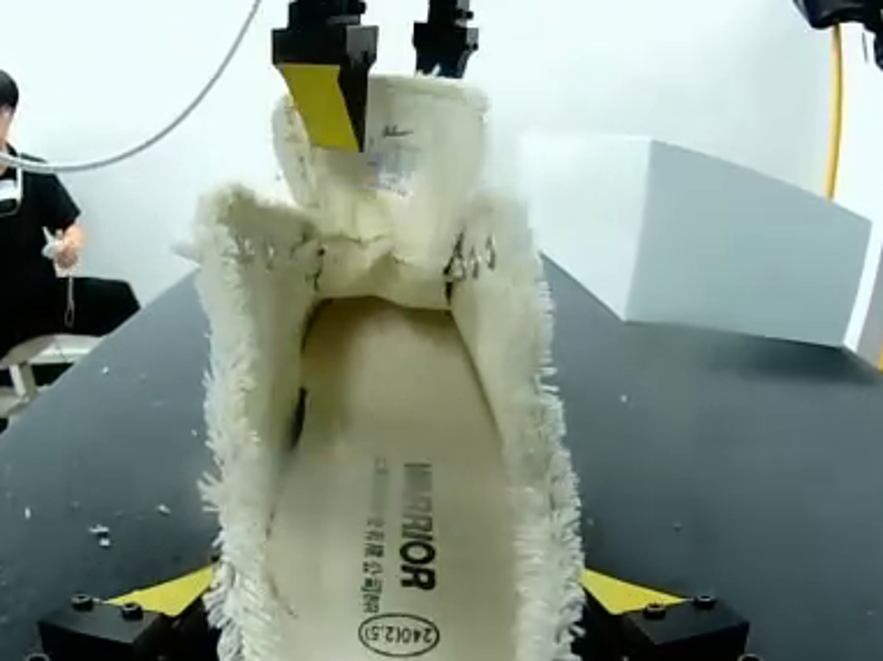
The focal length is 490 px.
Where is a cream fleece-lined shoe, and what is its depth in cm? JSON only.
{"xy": [398, 597], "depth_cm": 10.4}
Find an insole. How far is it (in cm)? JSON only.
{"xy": [391, 532], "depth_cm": 12.0}
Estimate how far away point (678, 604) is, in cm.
7.6
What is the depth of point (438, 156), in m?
0.159
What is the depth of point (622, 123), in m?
1.183
